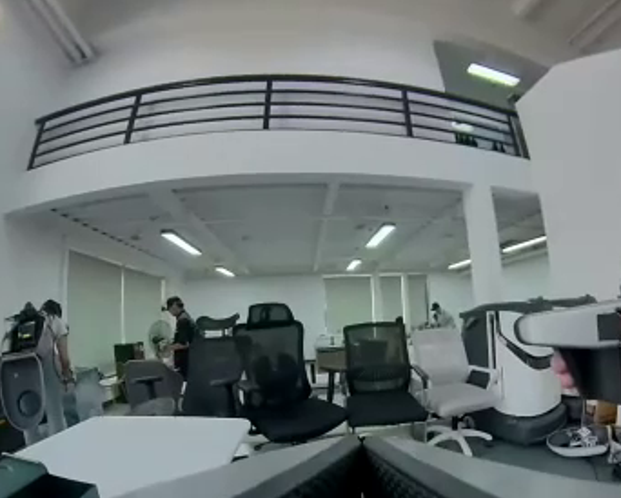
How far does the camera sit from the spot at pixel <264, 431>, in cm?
130.1 centimeters
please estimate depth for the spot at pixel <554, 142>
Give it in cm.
242.0 centimeters
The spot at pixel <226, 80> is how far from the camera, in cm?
310.3 centimeters
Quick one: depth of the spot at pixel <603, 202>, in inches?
69.8 inches
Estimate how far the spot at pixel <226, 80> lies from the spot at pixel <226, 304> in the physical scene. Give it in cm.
530.8 centimeters
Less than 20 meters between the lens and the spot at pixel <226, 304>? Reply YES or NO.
YES
